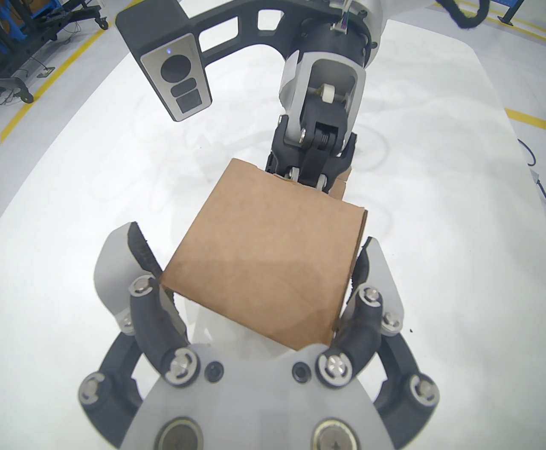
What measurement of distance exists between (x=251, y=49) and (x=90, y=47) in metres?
2.13

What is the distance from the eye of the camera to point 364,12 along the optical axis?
0.12 meters

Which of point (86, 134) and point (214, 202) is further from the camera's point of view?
point (86, 134)

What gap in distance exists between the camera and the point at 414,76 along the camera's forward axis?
29.1 cm

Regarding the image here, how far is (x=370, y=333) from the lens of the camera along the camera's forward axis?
0.227ft

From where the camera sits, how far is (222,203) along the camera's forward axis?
0.350 feet

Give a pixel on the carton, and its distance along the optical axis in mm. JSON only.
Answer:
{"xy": [265, 259], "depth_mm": 95}

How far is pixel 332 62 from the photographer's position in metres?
0.11

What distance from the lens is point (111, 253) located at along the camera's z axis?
0.09m

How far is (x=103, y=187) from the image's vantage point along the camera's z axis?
0.20 meters

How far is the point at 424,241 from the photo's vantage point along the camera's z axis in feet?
0.61

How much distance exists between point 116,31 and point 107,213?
2.38 m

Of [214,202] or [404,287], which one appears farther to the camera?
[404,287]

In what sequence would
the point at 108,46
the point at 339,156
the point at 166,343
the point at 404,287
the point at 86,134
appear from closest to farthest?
the point at 166,343 → the point at 339,156 → the point at 404,287 → the point at 86,134 → the point at 108,46

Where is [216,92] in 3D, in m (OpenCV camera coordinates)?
(-0.057, -0.177, 0.261)

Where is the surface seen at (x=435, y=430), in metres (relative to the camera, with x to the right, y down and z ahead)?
(0.127, 0.147, 0.129)

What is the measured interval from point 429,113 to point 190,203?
0.33 metres

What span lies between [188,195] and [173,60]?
0.12 meters
